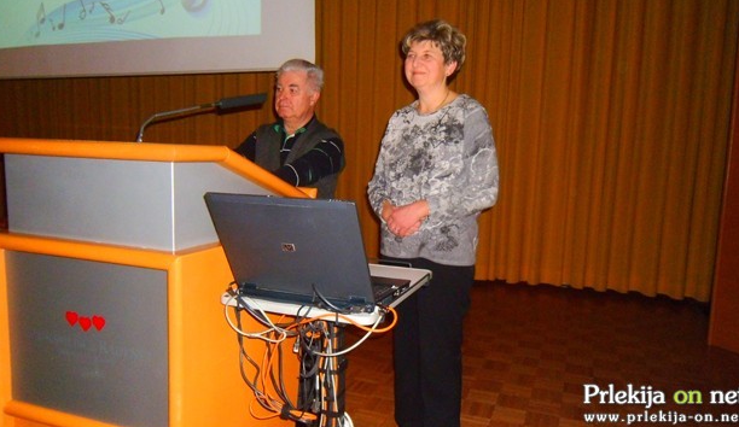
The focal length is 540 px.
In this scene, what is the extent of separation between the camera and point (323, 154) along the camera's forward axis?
5.53 ft

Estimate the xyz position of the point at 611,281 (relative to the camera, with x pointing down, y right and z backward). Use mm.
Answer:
(486, 1725, -3850)

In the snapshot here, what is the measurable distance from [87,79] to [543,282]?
4.67 metres

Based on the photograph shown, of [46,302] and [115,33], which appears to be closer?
[46,302]

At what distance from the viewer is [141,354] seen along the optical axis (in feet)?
3.77

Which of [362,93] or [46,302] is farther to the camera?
[362,93]

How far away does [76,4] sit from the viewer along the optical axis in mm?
4051

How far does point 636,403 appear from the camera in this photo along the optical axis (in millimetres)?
2217

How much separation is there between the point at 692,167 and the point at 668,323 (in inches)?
42.5

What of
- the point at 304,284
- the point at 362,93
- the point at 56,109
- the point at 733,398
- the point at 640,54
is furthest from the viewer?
the point at 56,109

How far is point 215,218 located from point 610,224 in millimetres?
3397

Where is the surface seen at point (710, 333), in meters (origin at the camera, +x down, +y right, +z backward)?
(0.64, 1.81, -2.86)

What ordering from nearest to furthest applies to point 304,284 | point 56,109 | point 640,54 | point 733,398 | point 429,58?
point 304,284 < point 429,58 < point 733,398 < point 640,54 < point 56,109

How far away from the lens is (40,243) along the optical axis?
1.19m

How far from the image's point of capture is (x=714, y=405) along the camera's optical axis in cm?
220

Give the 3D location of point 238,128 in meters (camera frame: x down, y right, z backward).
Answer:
(-0.76, -1.18, -4.90)

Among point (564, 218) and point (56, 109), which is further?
point (56, 109)

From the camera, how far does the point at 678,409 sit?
2151 millimetres

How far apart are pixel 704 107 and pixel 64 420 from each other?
3.85m

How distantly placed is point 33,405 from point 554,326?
2.69 meters

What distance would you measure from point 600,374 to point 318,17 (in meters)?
3.43

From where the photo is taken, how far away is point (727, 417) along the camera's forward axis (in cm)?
208

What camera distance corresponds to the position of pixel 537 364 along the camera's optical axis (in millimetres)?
2593
